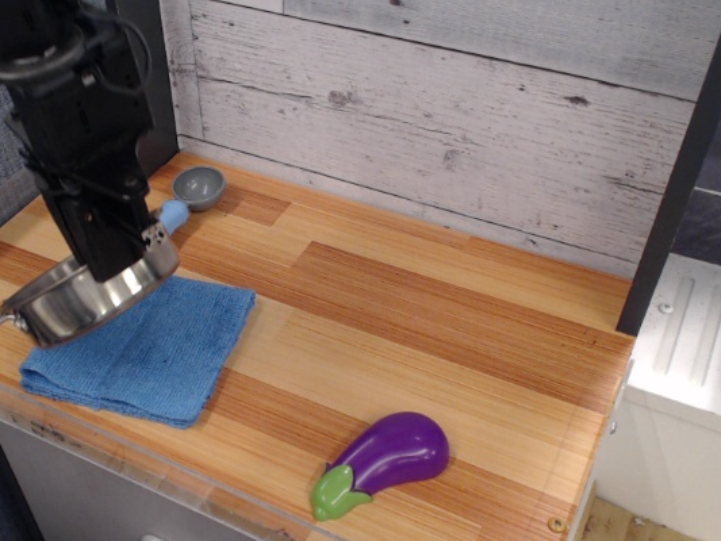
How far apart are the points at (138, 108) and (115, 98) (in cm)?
1.3
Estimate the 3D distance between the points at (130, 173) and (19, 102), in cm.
5.3
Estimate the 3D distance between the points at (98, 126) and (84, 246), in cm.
5.6
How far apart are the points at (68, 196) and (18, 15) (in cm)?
8.9
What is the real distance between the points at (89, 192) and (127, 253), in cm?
4.5
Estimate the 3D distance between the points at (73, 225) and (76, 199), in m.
0.02
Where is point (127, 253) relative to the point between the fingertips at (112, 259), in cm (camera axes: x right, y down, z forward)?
0.9, -0.2, -0.9
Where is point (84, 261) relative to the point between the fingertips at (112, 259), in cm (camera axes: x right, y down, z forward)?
-1.3, 0.2, -0.3
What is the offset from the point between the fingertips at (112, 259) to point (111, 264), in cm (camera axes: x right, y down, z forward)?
0.2, 0.4, -1.3
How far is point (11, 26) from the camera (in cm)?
30.1
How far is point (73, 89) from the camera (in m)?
0.32
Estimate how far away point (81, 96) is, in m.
0.33
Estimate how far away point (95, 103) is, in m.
0.33
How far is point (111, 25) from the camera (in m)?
0.33
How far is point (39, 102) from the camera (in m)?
0.32
